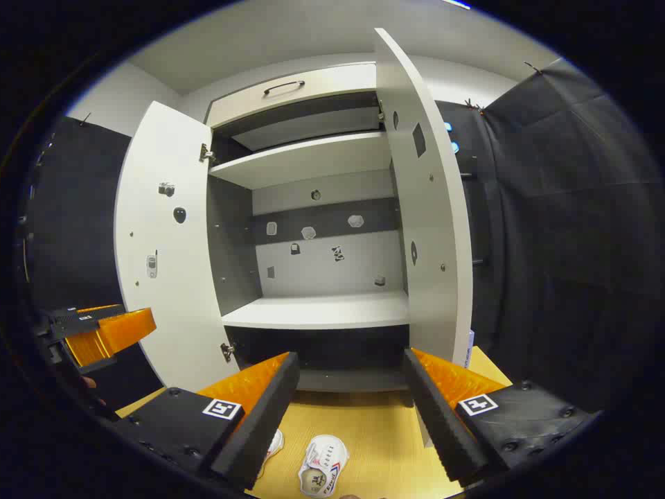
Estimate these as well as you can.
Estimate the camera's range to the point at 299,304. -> 640 mm
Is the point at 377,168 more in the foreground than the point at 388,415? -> nope
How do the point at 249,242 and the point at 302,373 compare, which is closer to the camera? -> the point at 302,373
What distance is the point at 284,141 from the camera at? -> 715 mm
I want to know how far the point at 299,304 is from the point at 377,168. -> 564 mm
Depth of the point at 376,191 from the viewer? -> 725 mm
